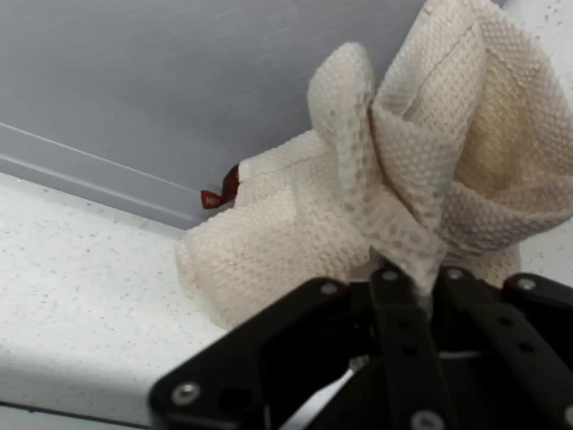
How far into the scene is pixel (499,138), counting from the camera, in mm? 157
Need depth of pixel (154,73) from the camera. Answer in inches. 9.2
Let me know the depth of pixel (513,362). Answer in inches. 3.2
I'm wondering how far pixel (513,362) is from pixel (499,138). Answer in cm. 10.1
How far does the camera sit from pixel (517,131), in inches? 6.1
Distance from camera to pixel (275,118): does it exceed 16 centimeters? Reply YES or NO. YES.
